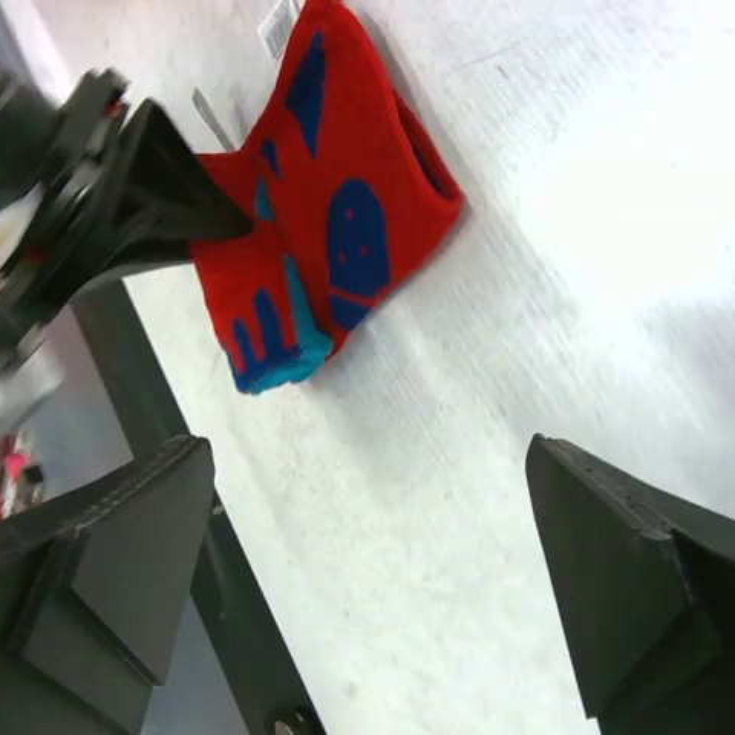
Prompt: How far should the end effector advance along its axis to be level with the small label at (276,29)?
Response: Roughly 24.4 centimeters

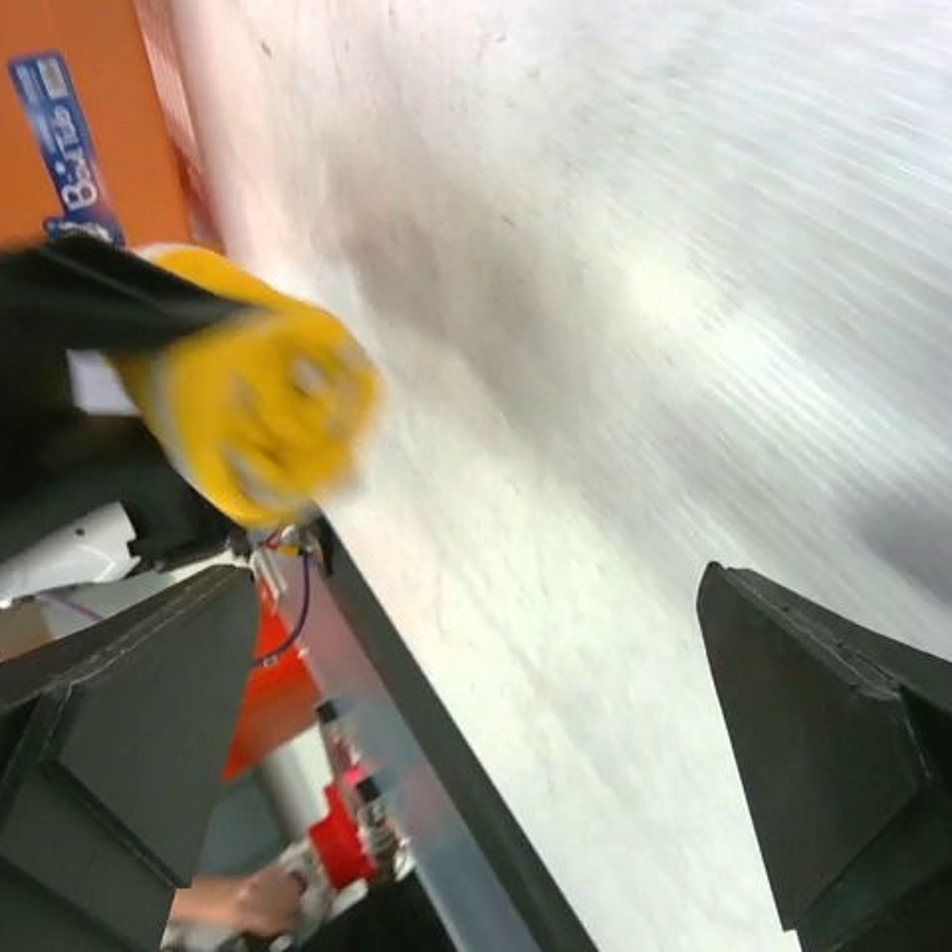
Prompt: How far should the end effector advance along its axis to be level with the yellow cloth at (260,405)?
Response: Roughly 7.4 centimeters

